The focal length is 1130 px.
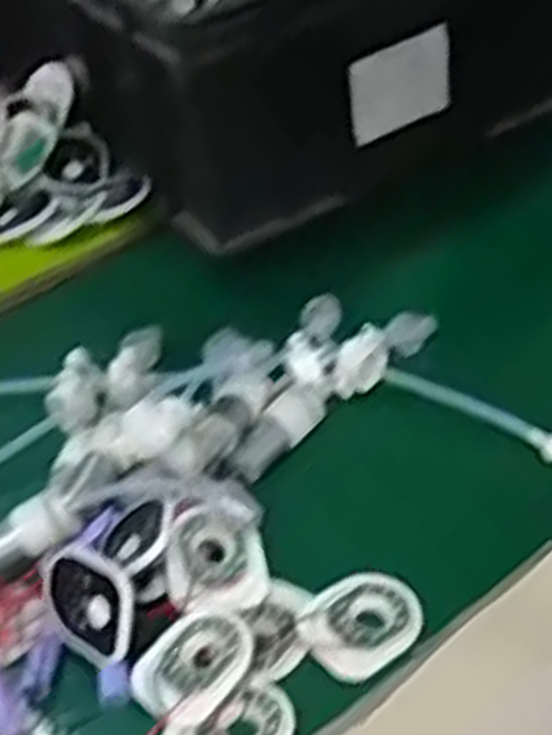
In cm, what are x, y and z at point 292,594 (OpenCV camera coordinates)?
(0.8, 11.4, 55.9)

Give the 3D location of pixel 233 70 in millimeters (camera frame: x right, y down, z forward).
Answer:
(-27, -183, 721)

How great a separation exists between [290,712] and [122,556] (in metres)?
0.114

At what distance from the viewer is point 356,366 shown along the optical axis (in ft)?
2.184

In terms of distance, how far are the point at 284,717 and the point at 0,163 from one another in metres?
0.549

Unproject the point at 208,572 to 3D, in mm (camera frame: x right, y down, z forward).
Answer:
(-34, 102, 554)

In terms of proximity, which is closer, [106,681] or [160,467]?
[106,681]

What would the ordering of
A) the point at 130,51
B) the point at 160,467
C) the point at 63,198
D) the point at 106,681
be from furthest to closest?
the point at 63,198
the point at 130,51
the point at 160,467
the point at 106,681

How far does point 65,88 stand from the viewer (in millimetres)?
929

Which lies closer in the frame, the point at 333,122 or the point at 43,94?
the point at 333,122

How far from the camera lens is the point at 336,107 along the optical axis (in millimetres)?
802

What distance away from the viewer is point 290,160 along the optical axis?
0.793m

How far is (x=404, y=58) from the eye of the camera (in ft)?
2.657

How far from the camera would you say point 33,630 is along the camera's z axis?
0.551 meters

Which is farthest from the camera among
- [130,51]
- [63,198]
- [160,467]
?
[63,198]

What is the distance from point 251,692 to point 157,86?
41.6 centimetres

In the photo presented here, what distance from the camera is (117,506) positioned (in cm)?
60.6

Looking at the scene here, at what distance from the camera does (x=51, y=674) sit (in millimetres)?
527

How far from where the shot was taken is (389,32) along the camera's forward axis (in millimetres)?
795

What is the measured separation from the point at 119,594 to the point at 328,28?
1.404 feet

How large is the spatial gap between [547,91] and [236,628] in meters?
0.527

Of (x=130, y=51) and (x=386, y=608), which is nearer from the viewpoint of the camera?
(x=386, y=608)

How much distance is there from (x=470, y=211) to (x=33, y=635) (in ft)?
1.654
